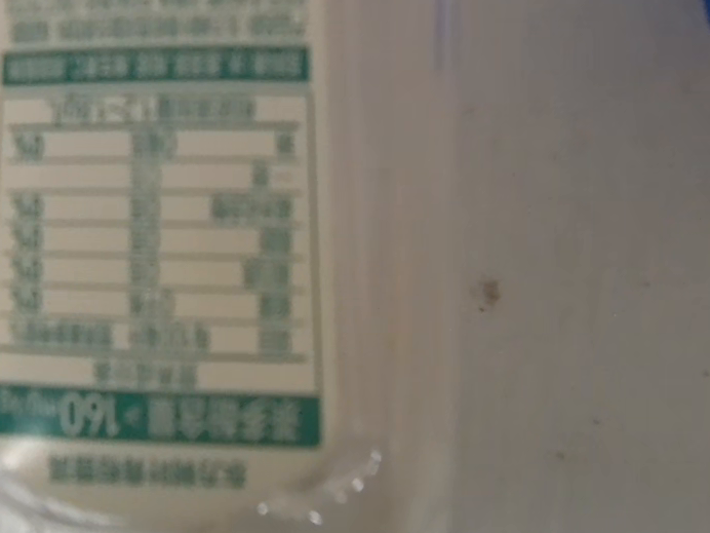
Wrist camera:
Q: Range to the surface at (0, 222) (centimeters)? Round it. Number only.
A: 7
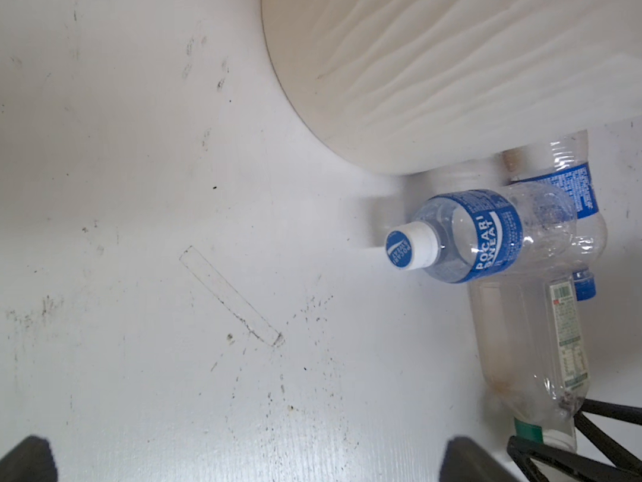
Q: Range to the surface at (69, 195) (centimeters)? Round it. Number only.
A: 20
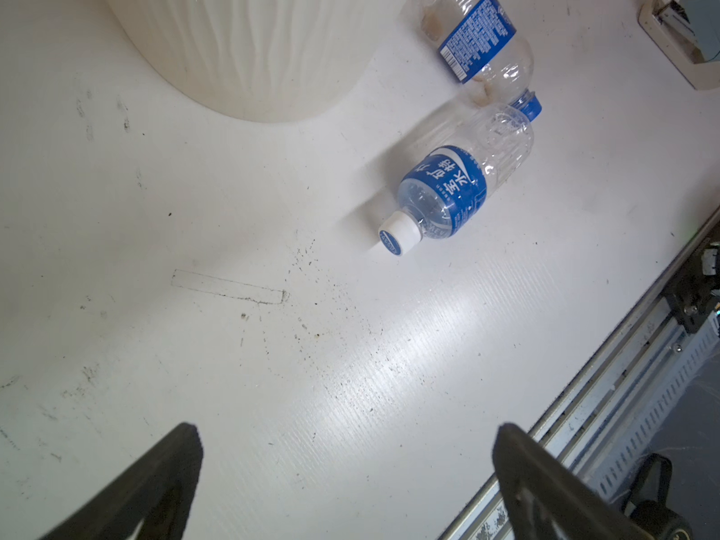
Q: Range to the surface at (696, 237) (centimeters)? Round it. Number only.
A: 44
